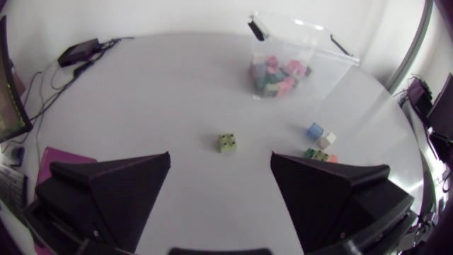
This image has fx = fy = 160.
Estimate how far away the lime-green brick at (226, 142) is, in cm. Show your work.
Physical span ≈ 3.4 cm
Edges: (226, 134), (228, 152)
Span in the image = √((228 - 226)² + (152 - 134)²) = 18 px
Distance = focal length × physical span / span in the image = 160 × 3.4 / 18 = 30.2 cm
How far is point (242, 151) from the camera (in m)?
0.31
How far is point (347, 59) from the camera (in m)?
0.27
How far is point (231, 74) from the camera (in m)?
0.46
